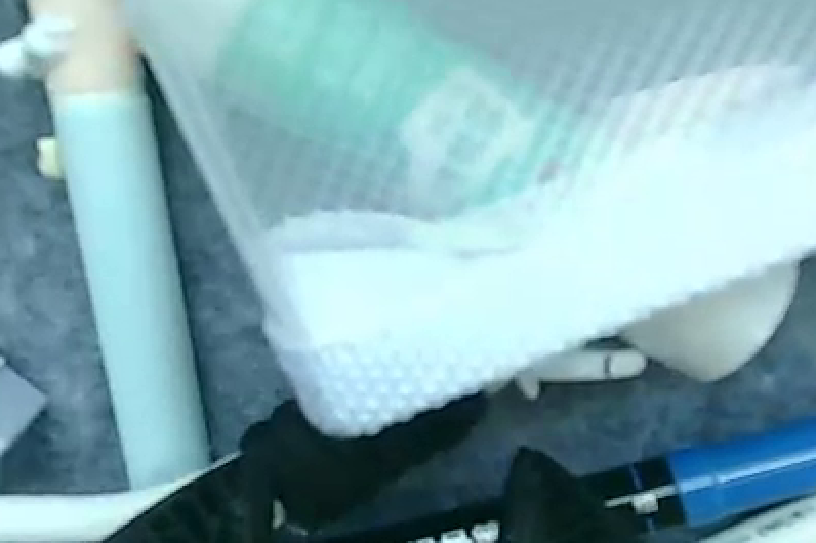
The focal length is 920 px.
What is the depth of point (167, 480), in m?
0.13
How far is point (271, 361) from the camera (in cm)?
13.1
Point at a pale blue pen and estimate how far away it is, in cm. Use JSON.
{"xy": [78, 48], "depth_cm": 10.9}
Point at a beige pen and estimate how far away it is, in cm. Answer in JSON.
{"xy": [802, 541], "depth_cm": 12.3}
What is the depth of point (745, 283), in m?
0.10
